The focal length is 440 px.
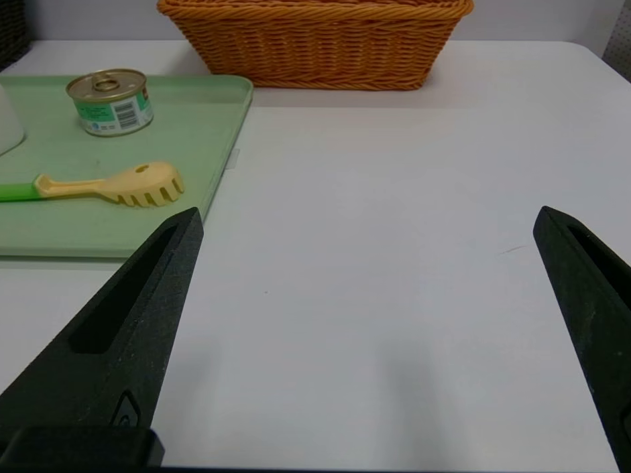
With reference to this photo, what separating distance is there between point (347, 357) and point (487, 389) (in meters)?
0.07

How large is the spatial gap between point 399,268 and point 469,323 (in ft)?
0.17

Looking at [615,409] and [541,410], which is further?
[541,410]

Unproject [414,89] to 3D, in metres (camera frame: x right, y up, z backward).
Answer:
(0.102, 0.152, -0.448)

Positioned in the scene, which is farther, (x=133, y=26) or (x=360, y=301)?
(x=133, y=26)

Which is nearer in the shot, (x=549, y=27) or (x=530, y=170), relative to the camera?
(x=530, y=170)

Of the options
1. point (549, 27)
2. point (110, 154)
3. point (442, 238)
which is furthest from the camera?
point (549, 27)

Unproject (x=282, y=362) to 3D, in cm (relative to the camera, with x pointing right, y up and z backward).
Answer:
(-1.6, -6.2, -21.2)

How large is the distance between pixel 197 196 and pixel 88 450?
0.890ft

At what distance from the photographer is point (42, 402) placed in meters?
0.06

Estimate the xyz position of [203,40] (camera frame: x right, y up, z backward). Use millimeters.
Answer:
(-106, 187, -418)

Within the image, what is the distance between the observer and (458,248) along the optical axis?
270 mm

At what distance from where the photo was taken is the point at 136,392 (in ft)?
0.26

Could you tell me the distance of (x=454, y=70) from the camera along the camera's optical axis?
0.49m

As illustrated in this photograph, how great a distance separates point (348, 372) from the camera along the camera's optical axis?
20.7 cm

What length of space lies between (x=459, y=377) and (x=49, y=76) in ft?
1.63

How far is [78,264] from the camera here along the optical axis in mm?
269

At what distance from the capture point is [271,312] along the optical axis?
0.774 ft

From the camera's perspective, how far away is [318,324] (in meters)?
0.23

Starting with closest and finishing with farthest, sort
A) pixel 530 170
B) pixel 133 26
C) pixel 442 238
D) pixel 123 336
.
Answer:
pixel 123 336 → pixel 442 238 → pixel 530 170 → pixel 133 26

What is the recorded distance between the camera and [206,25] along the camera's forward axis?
40.0 centimetres

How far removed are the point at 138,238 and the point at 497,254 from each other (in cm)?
22.7

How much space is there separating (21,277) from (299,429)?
0.19 meters
